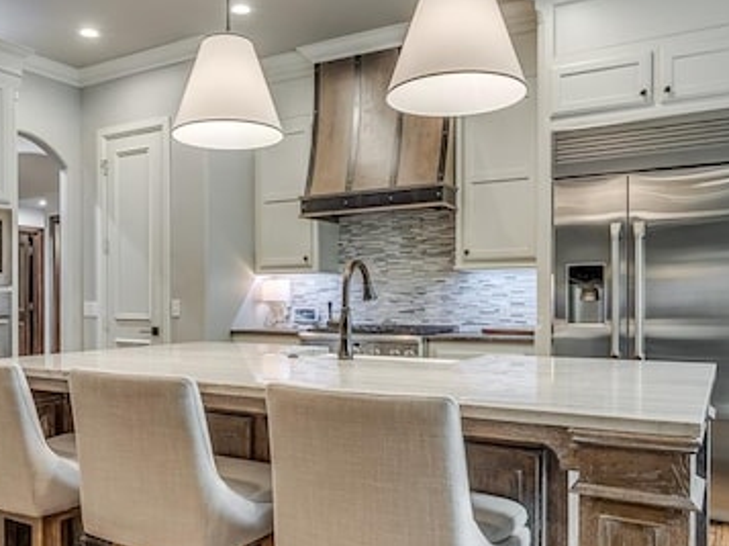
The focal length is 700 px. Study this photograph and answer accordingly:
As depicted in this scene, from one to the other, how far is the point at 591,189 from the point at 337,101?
1.82 m

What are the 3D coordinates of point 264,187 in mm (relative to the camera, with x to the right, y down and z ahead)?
(-746, -624, 5101)

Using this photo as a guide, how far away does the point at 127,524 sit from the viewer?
167cm

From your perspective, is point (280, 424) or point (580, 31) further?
point (580, 31)

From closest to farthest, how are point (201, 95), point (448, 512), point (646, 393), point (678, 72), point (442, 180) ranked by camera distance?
point (448, 512)
point (646, 393)
point (201, 95)
point (678, 72)
point (442, 180)

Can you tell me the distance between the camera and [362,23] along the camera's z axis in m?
4.50

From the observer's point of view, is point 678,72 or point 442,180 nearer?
point 678,72

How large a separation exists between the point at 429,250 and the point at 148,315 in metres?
2.02

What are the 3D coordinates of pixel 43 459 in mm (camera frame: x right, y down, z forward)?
(-917, 531, 1891)

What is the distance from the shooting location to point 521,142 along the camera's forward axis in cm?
426

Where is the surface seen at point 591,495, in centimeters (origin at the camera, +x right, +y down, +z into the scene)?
(45, 45, 143)

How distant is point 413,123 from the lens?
178 inches

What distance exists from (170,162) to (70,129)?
1010mm

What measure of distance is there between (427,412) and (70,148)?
4.61 m

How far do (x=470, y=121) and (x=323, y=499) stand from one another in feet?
10.9

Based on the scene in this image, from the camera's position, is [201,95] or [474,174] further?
[474,174]

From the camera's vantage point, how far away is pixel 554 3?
13.0 feet

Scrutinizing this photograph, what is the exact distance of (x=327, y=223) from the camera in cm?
502

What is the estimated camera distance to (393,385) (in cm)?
183

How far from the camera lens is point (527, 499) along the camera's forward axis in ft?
5.70

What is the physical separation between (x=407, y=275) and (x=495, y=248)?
31.7 inches

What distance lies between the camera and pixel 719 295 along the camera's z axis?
3533mm

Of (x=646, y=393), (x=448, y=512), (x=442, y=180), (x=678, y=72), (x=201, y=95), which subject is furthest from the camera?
(x=442, y=180)
